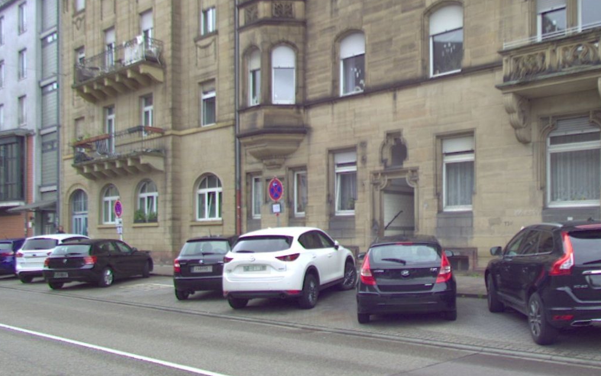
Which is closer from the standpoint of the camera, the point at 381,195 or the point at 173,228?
the point at 381,195

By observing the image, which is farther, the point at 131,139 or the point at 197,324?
the point at 131,139

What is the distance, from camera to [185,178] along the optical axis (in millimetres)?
25308

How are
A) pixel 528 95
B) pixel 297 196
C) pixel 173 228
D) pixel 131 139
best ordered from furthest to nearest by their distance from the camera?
pixel 131 139, pixel 173 228, pixel 297 196, pixel 528 95

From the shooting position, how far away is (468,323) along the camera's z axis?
9.76m

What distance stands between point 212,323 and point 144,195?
17.6 meters

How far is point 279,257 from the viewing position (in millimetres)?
11669

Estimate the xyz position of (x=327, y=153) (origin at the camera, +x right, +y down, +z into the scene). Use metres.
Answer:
(0.91, -1.10, 19.40)

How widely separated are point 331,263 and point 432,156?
4882mm

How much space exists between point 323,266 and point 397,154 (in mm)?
6943

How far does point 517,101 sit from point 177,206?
15717 millimetres

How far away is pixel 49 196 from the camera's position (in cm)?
3578

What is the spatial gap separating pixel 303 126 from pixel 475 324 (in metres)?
11.7

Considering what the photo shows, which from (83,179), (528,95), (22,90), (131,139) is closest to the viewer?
(528,95)

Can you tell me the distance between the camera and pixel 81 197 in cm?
3252

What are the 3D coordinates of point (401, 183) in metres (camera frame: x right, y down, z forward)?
(3.28, -0.15, 18.86)

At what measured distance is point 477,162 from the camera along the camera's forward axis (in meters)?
15.3

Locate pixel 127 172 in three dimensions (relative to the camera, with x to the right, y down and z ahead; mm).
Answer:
(-7424, -648, 26918)

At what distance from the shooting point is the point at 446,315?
9874 mm

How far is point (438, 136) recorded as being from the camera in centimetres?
1633

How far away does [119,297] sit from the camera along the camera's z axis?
53.2ft

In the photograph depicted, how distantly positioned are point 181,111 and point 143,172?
10.1 feet

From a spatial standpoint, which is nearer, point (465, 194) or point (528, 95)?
point (528, 95)
